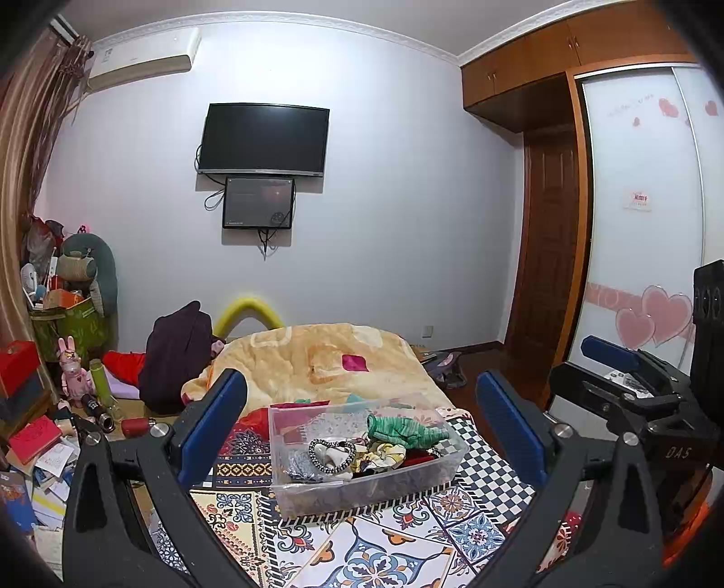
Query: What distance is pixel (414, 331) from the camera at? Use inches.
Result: Roughly 80.2 inches.
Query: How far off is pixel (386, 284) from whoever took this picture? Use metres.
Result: Maybe 1.867 metres.
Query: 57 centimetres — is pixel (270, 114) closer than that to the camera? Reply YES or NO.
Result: NO.
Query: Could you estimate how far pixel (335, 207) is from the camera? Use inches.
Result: The depth is 64.1 inches.
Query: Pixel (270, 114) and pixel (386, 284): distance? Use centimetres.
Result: My estimate is 132.0 centimetres.
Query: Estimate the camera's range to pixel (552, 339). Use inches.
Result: It's about 70.3 inches away.
